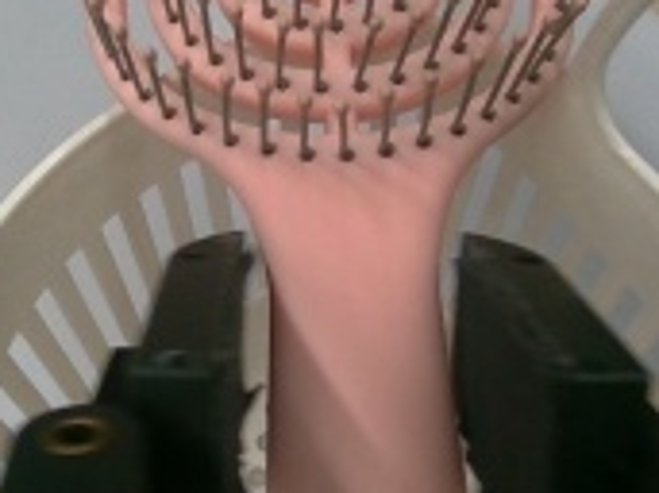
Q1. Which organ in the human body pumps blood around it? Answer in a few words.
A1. The heart

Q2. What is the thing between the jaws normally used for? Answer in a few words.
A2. Brushing or detangling hair

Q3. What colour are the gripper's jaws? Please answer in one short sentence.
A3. The gripper's jaws are black.

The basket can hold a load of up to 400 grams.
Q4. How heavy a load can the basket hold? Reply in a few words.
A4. Up to 400 grams

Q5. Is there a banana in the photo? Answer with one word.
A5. No

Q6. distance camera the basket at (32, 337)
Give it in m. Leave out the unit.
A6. 0.102

